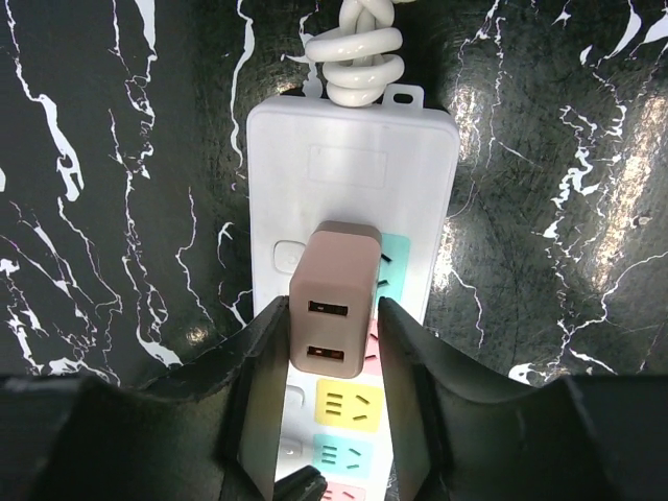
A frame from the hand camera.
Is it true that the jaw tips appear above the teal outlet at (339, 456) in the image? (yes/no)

Yes.

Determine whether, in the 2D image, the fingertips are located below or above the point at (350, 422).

The fingertips appear above the point at (350, 422) in the 2D image.

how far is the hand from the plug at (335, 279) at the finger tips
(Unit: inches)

The gap is 1.0 in.

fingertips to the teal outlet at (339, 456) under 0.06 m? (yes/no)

no

